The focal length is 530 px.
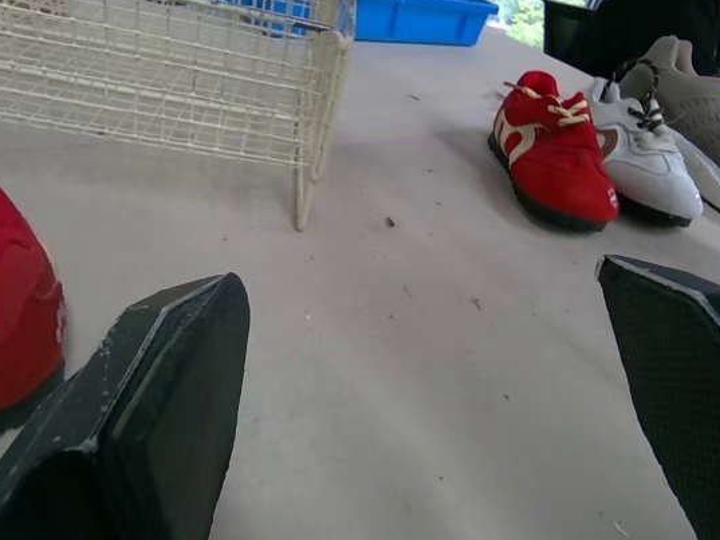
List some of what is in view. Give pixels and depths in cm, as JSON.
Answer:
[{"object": "small white shoe", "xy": [644, 157], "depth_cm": 40.1}]

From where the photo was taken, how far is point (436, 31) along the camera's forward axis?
665 mm

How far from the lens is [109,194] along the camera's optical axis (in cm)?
27.2

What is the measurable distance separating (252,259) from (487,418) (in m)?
0.128

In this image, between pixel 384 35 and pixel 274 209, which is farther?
pixel 384 35

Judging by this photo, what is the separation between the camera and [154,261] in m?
0.240

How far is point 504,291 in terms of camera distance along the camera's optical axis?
0.285m

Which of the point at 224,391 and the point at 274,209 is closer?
the point at 224,391

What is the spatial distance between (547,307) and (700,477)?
0.217 m

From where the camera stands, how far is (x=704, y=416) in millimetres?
70

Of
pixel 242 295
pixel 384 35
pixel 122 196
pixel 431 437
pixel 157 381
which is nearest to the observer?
pixel 157 381

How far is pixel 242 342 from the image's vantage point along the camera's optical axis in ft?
0.317

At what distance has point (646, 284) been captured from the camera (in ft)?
0.277

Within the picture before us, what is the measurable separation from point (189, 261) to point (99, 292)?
0.136ft

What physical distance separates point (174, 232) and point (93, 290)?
0.178 ft

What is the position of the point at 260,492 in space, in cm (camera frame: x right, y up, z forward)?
(-3.0, -6.8, 16.7)

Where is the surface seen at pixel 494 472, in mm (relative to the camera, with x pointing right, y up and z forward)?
(48, -72, 192)

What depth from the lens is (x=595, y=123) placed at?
43.6 cm
